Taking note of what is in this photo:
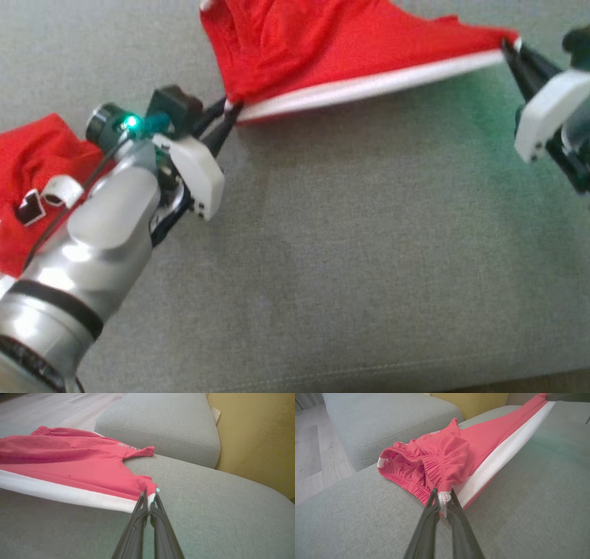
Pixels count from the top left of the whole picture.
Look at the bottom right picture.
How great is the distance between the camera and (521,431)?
158 millimetres

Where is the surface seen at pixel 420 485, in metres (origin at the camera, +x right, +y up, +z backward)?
(-0.034, -0.008, -0.172)

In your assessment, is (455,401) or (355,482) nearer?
(355,482)

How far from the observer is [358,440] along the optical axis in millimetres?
383

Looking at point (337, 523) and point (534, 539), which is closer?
point (534, 539)

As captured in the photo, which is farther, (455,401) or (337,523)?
(455,401)

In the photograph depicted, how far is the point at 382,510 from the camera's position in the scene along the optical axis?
0.534 ft

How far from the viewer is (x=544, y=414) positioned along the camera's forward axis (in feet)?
0.565

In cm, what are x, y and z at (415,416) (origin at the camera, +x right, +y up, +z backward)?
(-11.2, 27.0, -46.6)

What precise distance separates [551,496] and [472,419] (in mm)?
333

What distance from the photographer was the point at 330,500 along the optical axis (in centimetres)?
18.8

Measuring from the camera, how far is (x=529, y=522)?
14.1cm

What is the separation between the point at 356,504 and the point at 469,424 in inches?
13.98

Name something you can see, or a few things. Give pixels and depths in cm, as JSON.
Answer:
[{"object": "waistband", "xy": [403, 483], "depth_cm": 18.5}]

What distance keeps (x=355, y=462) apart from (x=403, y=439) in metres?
0.194

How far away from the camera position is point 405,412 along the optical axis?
1.561ft

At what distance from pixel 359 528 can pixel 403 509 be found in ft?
0.202

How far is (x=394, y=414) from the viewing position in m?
0.459
